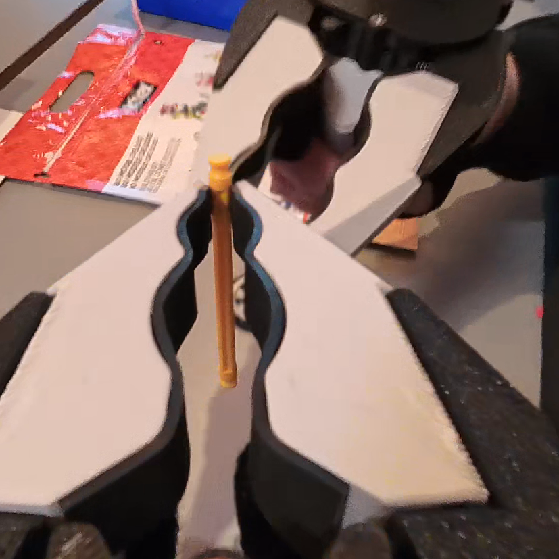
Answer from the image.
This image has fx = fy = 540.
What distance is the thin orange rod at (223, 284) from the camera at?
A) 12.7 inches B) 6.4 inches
B
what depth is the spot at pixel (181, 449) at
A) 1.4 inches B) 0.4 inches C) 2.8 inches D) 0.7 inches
C
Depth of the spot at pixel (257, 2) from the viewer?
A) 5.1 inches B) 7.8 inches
B
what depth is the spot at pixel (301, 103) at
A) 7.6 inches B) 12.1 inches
A
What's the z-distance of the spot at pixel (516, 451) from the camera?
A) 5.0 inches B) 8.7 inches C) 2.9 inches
C
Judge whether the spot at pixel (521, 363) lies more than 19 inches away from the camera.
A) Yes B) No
B
